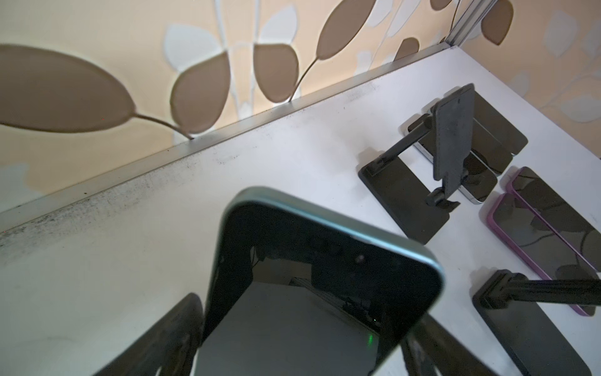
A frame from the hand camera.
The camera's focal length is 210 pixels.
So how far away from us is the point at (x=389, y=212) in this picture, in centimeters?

26.5

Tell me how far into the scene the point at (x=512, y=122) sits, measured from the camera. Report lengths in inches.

16.2

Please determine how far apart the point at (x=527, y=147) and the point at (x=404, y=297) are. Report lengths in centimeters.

50.9

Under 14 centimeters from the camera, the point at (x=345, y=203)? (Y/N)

N

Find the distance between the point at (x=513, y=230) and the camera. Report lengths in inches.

11.1

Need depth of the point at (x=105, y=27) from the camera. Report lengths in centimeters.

15.5

